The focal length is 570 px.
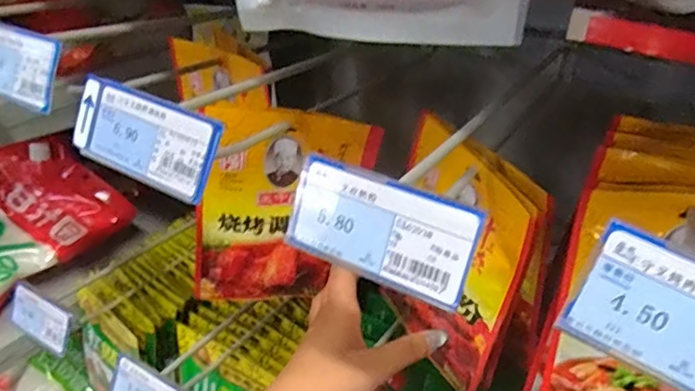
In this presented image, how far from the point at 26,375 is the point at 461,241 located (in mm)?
790

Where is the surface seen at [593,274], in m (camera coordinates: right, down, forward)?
(0.081, 0.026, 0.187)

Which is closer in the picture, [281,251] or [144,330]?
[281,251]

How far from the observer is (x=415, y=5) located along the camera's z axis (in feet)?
0.869

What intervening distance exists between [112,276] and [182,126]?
434mm

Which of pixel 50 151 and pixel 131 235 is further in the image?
pixel 131 235

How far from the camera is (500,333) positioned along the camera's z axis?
1.170ft

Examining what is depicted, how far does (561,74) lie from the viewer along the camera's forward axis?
495 mm

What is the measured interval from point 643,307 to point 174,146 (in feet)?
0.688

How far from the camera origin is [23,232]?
670mm

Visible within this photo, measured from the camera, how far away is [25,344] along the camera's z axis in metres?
0.612

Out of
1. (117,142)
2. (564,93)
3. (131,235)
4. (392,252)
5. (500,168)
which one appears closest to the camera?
(392,252)

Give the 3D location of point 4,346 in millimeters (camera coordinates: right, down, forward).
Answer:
(-361, 160, 599)

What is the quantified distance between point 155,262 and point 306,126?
1.163 feet

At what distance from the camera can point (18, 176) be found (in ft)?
2.197

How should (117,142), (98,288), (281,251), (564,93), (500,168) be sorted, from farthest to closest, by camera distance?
(98,288) → (564,93) → (281,251) → (500,168) → (117,142)

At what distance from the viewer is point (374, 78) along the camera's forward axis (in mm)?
558

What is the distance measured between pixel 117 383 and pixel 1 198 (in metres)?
0.330

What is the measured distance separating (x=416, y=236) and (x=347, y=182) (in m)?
0.036

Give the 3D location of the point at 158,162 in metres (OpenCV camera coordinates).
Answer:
(-0.093, -0.016, 0.280)

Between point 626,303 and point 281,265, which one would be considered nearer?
point 626,303

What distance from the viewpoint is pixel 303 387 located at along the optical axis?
0.345m

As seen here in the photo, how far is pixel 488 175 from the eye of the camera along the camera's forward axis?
0.326 metres
